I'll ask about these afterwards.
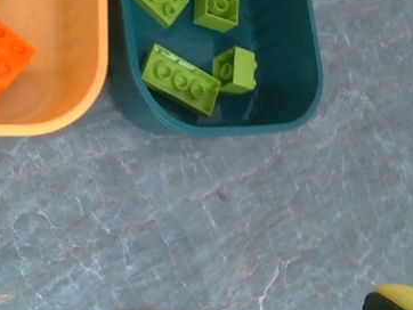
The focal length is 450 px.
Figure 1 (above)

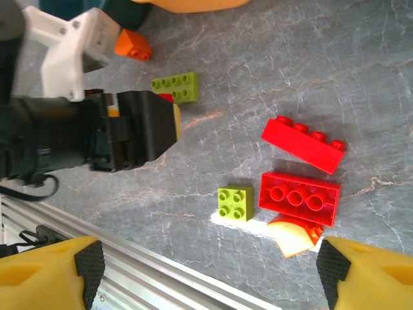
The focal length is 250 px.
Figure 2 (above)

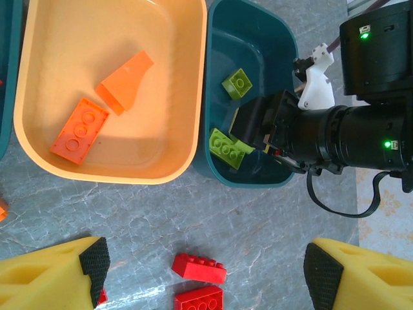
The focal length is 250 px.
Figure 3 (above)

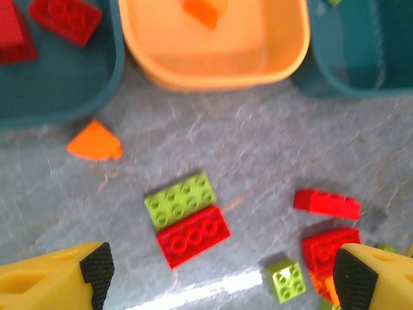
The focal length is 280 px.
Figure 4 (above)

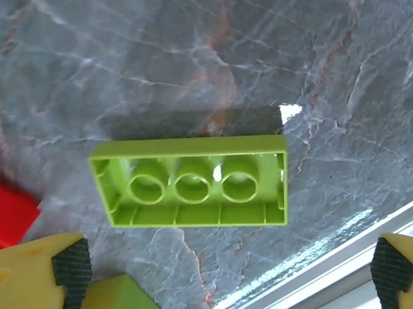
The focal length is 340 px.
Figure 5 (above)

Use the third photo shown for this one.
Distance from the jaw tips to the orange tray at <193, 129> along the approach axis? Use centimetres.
Ignoring sideways offset, the orange tray at <193, 129> is ahead of the fingertips along the gripper's pointing direction by 19.2 centimeters.

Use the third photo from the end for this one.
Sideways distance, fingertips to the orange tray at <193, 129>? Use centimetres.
In the left-right direction, the orange tray at <193, 129> is displaced from the claw by 1.4 centimeters left.

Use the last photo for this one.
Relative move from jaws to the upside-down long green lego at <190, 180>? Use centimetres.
In the end effector's own frame, reaching the upside-down long green lego at <190, 180> takes a move of 1.4 centimeters left, 0.2 centimeters up and 2.9 centimeters forward.

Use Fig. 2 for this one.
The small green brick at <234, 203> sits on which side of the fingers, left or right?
The side of the gripper that the small green brick at <234, 203> is on is the right.

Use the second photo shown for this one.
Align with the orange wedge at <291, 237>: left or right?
Horizontally, the orange wedge at <291, 237> is offset from the gripper to the right.

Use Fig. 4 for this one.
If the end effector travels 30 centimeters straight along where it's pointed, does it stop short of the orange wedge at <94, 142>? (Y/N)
N

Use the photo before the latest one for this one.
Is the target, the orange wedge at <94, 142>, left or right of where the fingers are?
To line up with the orange wedge at <94, 142>, the gripper must shift left.

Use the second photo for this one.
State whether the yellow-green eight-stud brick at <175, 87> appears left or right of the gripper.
To reach the yellow-green eight-stud brick at <175, 87>, the hand has to go left.

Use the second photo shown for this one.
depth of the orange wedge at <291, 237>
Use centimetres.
The range from the camera to the orange wedge at <291, 237> is 20.6 centimeters.

